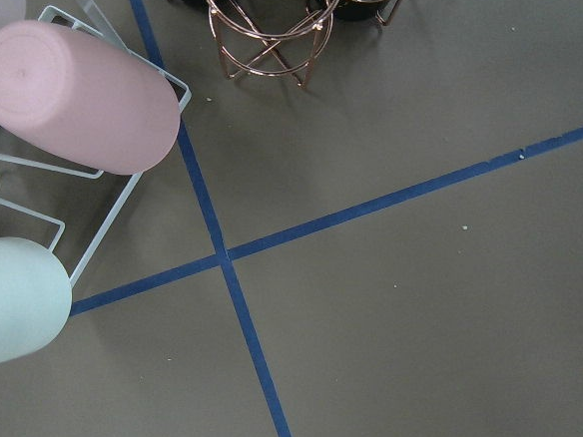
(1) For the spot at column 135, row 97 and the spot at column 383, row 27, whose distance to the camera is larger?
Solution: The spot at column 383, row 27
(2) Using depth, how far is the spot at column 560, row 365 from the spot at column 413, row 41 (inches)? Round it.
Solution: About 12 inches
(3) So how far away from us is the spot at column 208, row 140 in this picture (inches)? Round it.
Solution: About 15 inches
(4) Looking at this photo, what's the depth of the spot at column 522, row 150 (inches)? Round it.
Solution: About 16 inches
(5) i need the depth for the spot at column 550, row 116
Report lengths in inches. Round it.
Solution: About 16 inches
(6) What is the distance between the camera and the spot at column 560, row 365 (inches)? Round it.
Solution: About 15 inches
(7) What distance is the spot at column 413, row 41 from the camera at (inches)? Round it.
Solution: About 16 inches
(8) The spot at column 383, row 27 to the spot at column 208, row 140, how far (inches)? Round it.
Solution: About 7 inches
